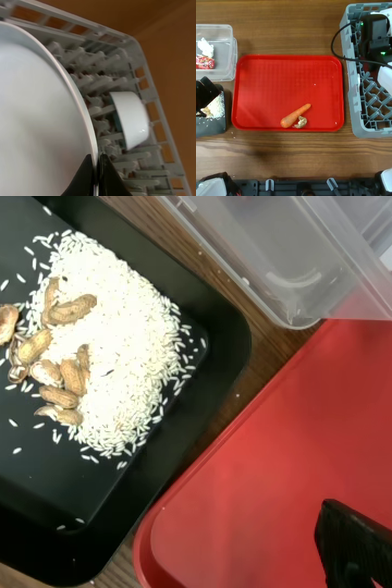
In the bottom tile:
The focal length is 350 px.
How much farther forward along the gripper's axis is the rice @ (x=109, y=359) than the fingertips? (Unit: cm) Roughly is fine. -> approximately 13 centimeters
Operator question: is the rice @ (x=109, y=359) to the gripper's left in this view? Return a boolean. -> true
